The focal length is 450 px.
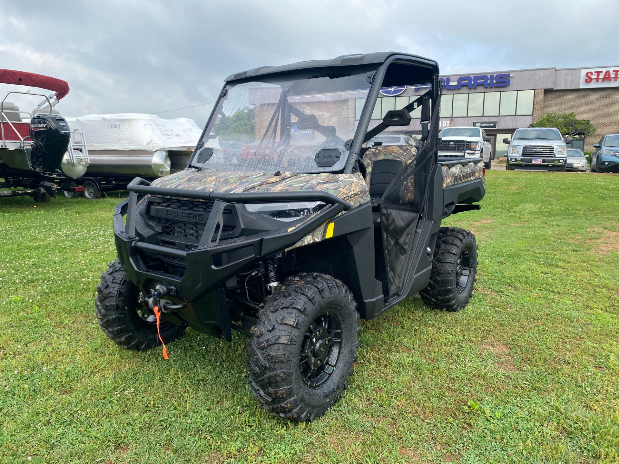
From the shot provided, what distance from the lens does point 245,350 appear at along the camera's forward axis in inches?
145

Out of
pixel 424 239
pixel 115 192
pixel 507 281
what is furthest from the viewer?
pixel 115 192

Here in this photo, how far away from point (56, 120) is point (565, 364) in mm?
10121

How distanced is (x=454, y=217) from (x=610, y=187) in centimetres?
631

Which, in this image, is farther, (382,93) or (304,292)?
(382,93)

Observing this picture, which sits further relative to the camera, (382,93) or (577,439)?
(382,93)

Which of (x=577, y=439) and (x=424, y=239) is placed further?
(x=424, y=239)

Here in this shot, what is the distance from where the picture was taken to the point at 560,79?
130 feet

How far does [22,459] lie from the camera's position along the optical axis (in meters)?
2.48

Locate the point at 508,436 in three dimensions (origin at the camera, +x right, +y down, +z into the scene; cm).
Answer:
(118, 121, 269)

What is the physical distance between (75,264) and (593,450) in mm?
5770

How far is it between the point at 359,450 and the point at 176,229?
172cm

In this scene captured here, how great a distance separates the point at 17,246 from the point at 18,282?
2018mm

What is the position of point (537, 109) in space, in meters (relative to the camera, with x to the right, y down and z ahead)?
(19.88, -10.66, 39.59)

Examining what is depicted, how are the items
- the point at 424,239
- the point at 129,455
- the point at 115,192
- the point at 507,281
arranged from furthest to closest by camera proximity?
1. the point at 115,192
2. the point at 507,281
3. the point at 424,239
4. the point at 129,455

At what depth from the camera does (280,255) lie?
285cm

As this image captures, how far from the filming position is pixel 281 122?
11.2ft

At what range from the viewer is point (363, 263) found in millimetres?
3082

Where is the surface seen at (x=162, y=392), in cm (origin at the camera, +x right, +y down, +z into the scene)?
(-100, 110, 309)

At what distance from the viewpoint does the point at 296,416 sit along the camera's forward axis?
8.85ft

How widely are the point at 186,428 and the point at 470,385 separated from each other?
194 centimetres

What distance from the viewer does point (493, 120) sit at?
132 feet

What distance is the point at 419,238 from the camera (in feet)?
12.7
